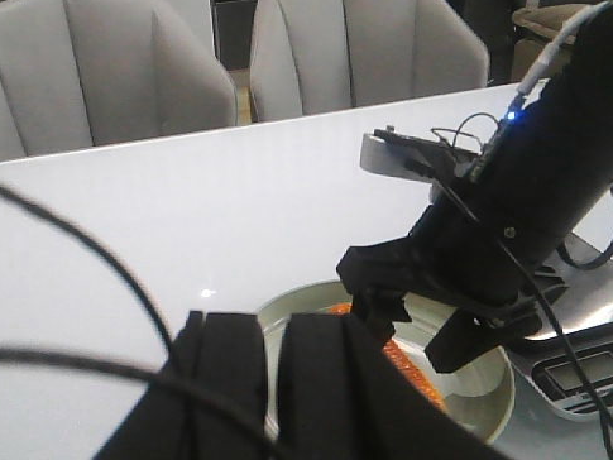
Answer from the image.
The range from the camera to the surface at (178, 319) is 54.5cm.
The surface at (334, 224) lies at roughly 68.0cm from the camera.
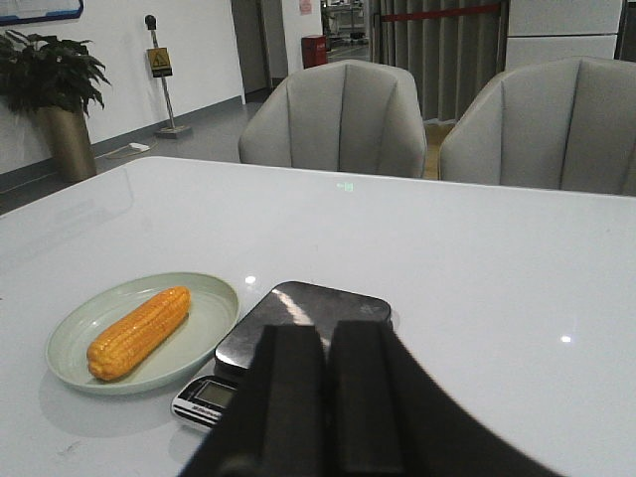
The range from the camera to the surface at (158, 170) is 110.0cm.
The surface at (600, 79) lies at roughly 100.9cm from the camera.
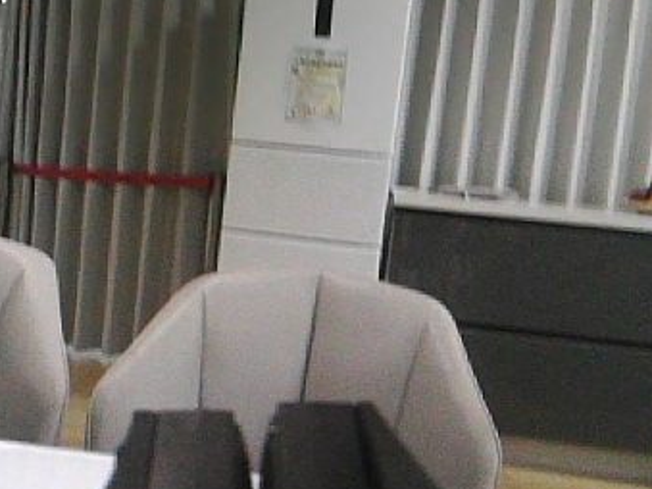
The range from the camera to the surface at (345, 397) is 119.3cm.
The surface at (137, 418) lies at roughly 10.5cm from the camera.
